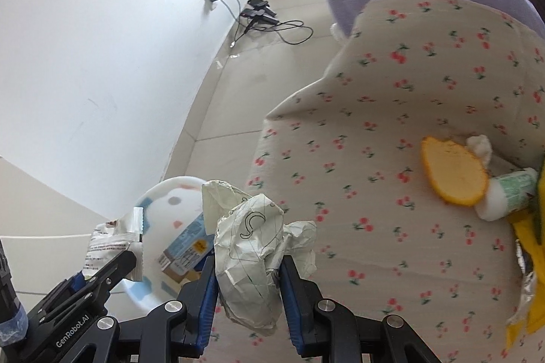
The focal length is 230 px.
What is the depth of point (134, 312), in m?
0.421
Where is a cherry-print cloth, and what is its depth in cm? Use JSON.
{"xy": [436, 283], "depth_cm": 13.7}
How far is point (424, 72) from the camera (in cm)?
12.4
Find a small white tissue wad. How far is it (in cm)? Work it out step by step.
Position in the image: (253, 239)
Edges: (220, 298), (272, 202)
Span in the image = √((272 - 220)² + (298 - 202)²) = 109 px
Physical span ≈ 5.3 cm
Depth = focal length × physical span / span in the image = 230 × 5.3 / 109 = 11.2 cm
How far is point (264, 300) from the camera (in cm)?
9.4
